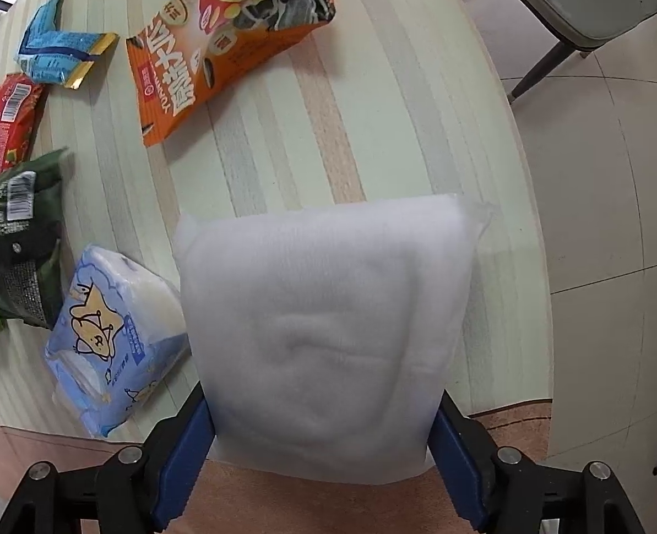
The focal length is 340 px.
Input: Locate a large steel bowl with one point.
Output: I can't answer that: there isn't a large steel bowl in the photo.
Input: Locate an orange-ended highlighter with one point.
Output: I can't see the orange-ended highlighter here.
Input: Give a pixel on the light blue tissue pack, and its distance along the optical axis in cm.
Output: x=112, y=331, 14.0cm
Input: Give a pixel on the white padded bag, and its distance along the optical axis in cm.
Output: x=326, y=331, 9.2cm
Input: How far into the scene is the point at x=449, y=352, counting from the camera? Tell me briefly.
Output: About 9.1cm from the camera.
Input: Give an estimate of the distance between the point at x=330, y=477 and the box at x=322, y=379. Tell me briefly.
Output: I can't tell, because I don't see any box.
